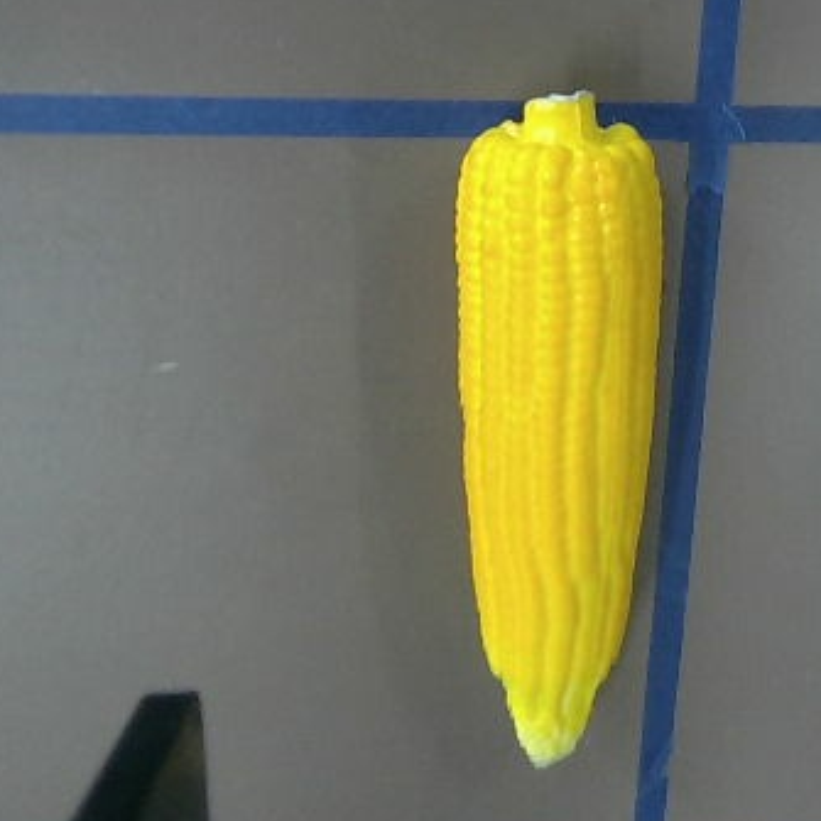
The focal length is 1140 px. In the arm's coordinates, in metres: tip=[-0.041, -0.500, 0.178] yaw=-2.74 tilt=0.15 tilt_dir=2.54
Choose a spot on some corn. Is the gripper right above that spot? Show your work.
Corn: at (557, 449)
Where the gripper would land: (468, 421)
Error right in the image ≈ 0.020 m
Error up in the image ≈ -0.004 m
Image right, in the arm's axes = (cos(yaw), sin(yaw)) = (cos(-2.74), sin(-2.74)) = (-0.920, -0.391)
Image up, in the arm's axes = (-sin(yaw), cos(yaw)) = (0.391, -0.920)
Move = error right × image right + error up × image up = 0.020 × (-0.920, -0.391) + (-0.004) × (0.391, -0.920) = (-0.020, -0.004) m
Target = tip + move = (-0.041, -0.500) + (-0.020, -0.004) = (-0.061, -0.504) m
Distance to move = √((-0.020)² + (-0.004)²) = 0.02040 m
Lined up (within 0.02 m)? 0.02040 ≥ 0.02, so no
